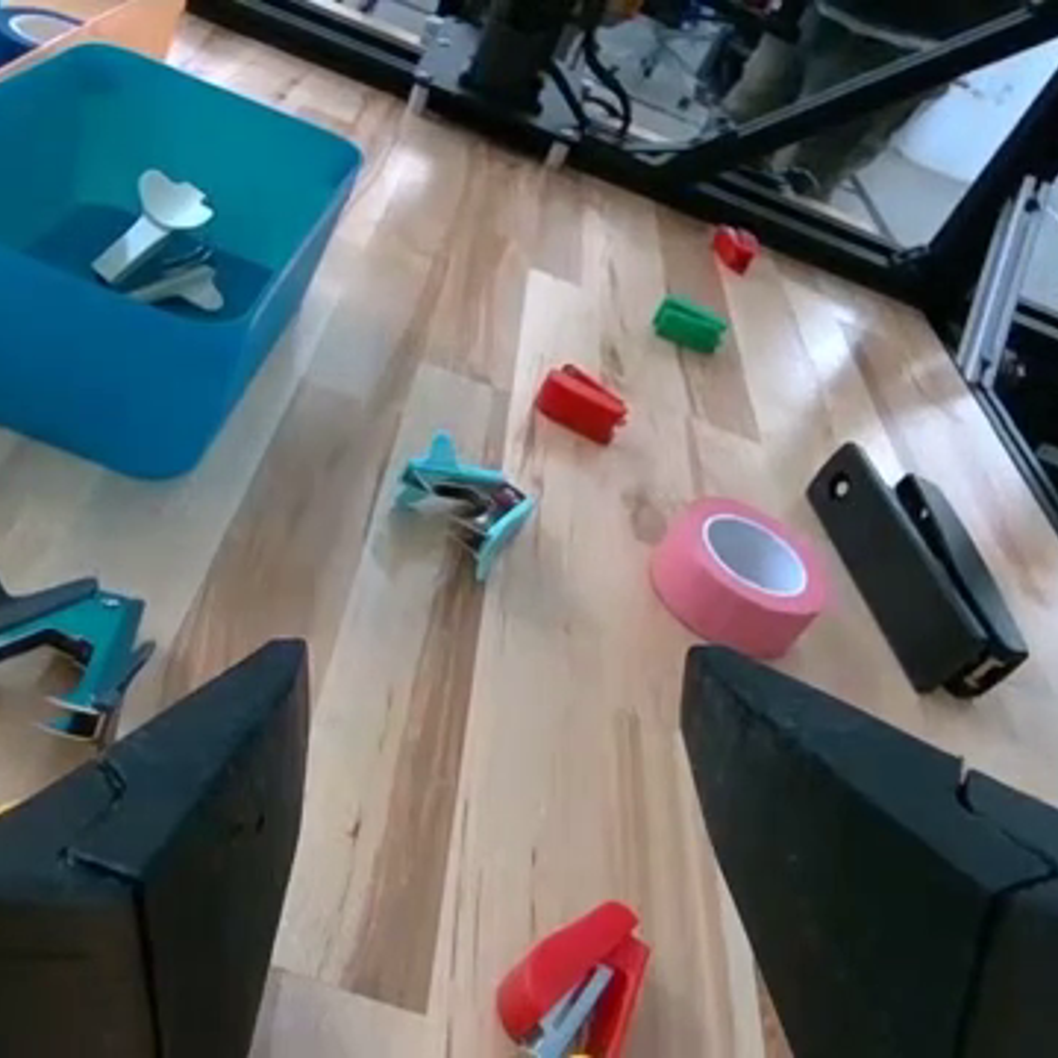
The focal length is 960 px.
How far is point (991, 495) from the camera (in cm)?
52.8
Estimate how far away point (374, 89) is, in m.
0.69
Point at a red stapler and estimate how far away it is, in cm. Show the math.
Pixel: (574, 983)
Opposite edges: (504, 980), (642, 980)
Span in the image = 642 - 504 = 138 px
Actual span ≈ 3.2 cm
Depth = focal length * actual span / span in the image = 960 * 3.2 / 138 = 22.3 cm
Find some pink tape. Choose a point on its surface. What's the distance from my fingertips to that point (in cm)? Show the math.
Where the fingertips would meet: at (503, 704), depth ≈ 11.0 cm
Pink tape: at (739, 583), depth ≈ 33.9 cm
Forward = object depth - fingertip depth = 33.9 - 11.0 = 22.9 cm
Right of the fingertips ≈ 10.5 cm
Down from the fingertips ≈ -0.3 cm
Straight-line distance = sqrt(forward^2 + right^2 + down^2) = sqrt(22.9^2 + 10.5^2 + (-0.3)^2) = 25.2 cm
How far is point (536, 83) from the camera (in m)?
0.68
